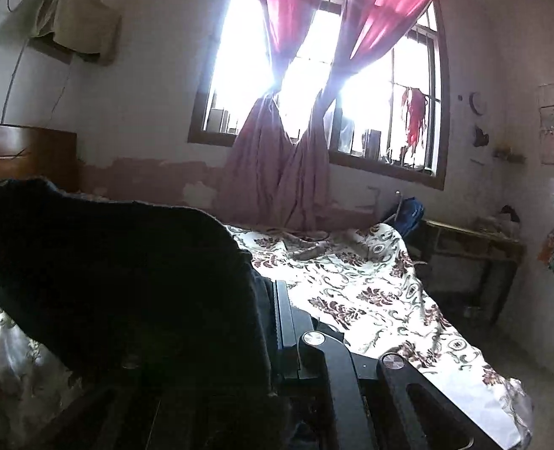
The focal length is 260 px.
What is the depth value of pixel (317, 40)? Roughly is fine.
144cm
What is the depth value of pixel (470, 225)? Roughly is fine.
166cm
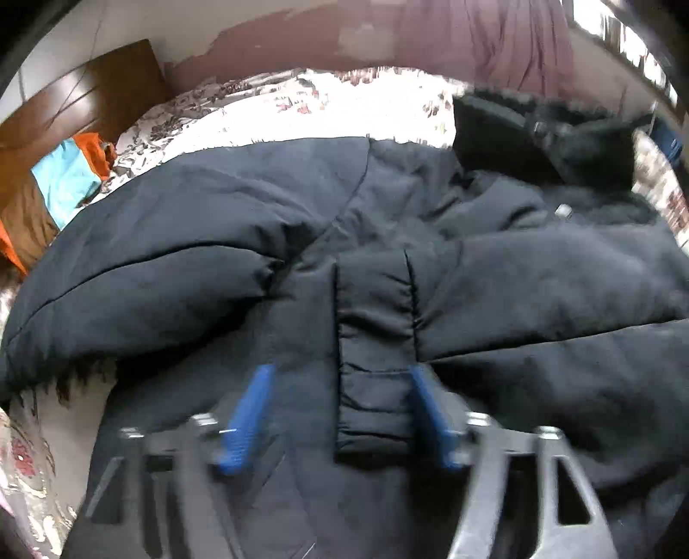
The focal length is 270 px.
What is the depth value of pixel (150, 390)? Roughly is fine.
10cm
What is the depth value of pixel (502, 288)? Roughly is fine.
13cm
